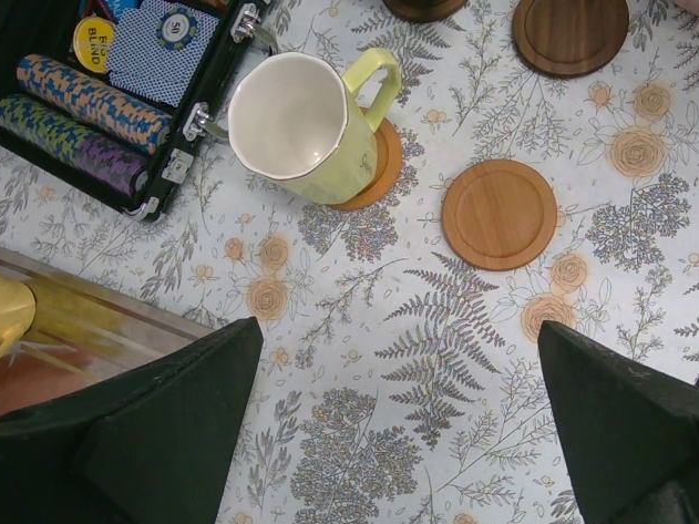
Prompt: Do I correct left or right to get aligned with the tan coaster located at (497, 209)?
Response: Right

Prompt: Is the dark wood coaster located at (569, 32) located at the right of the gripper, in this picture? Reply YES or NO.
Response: YES

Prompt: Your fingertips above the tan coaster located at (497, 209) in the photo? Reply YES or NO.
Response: NO

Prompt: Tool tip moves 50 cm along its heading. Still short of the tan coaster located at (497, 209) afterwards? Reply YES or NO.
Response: NO

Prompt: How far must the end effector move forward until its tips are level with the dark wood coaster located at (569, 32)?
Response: 30.9 cm

